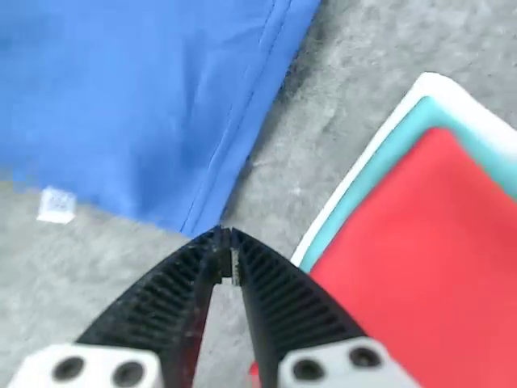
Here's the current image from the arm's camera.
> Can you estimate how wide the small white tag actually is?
Something like 2.0 cm.
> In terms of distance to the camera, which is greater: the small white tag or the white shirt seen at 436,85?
That would be the small white tag.
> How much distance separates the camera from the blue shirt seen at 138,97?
It's roughly 18.4 cm from the lens.
